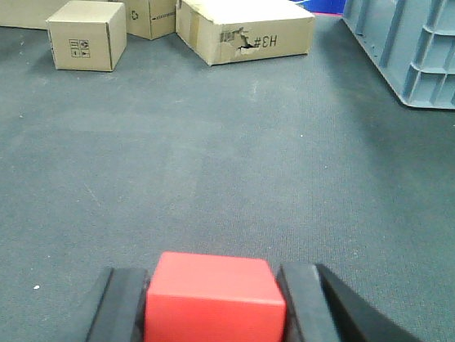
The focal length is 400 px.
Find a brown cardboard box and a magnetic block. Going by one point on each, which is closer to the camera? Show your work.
Brown cardboard box: pixel (87, 30), depth ~ 75.1 cm
Magnetic block: pixel (214, 314), depth ~ 9.2 cm
Depths: 9.2 < 75.1
Answer: magnetic block
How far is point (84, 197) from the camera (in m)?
0.49
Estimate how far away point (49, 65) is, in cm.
82.0
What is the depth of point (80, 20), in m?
0.75
